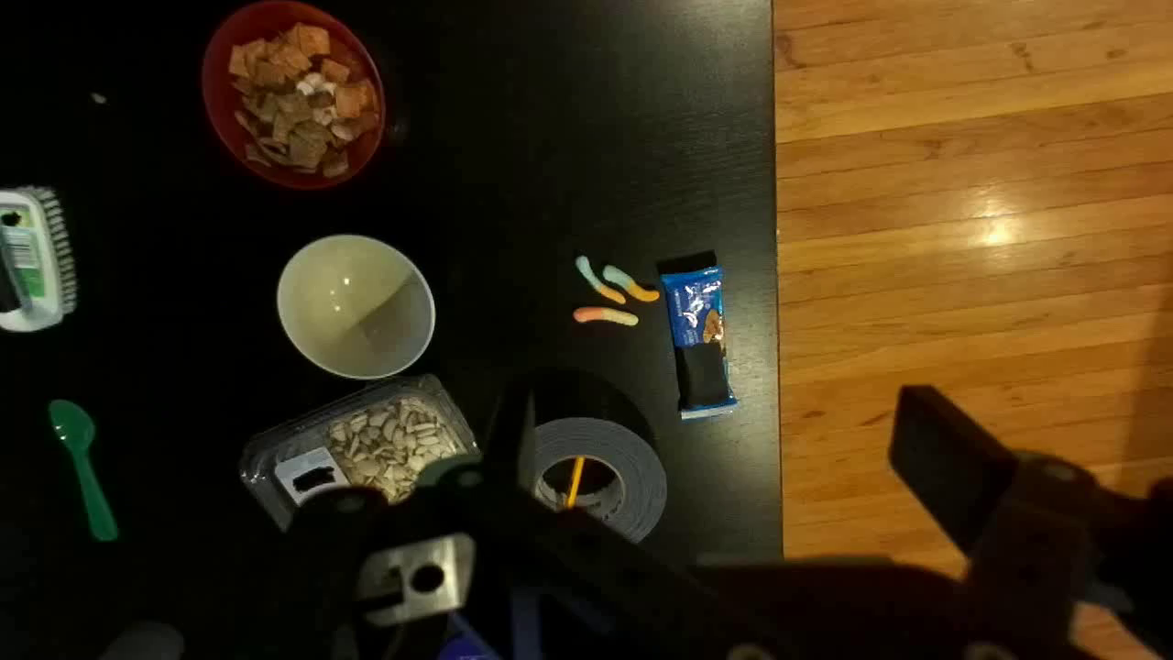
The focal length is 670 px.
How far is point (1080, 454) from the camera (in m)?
1.580
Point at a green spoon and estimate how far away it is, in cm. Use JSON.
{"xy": [82, 467], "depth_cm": 61.8}
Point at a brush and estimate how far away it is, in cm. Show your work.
Location: (36, 262)
Edges: (39, 187), (39, 330)
Apparent size = 330 − 187 = 143 px
Real size ≈ 11.1 cm
Depth = focal length × real size ÷ apparent size = 670 × 11.1 ÷ 143 = 52.0 cm
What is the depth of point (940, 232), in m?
1.352
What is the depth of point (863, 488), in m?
1.606
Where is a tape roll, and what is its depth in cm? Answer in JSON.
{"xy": [632, 467], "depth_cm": 57.7}
